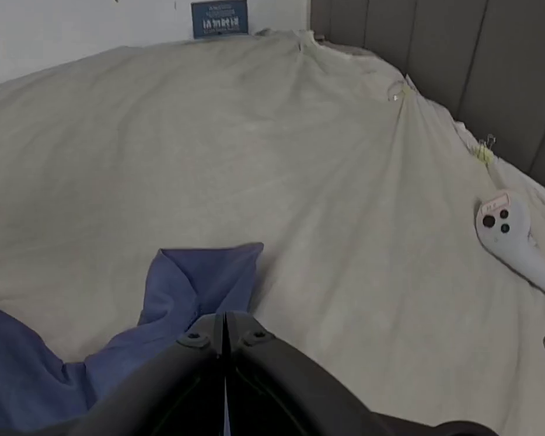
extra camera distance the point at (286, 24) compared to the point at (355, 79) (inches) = 15.5
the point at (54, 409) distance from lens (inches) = 7.1
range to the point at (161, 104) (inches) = 20.5
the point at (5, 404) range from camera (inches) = 6.9
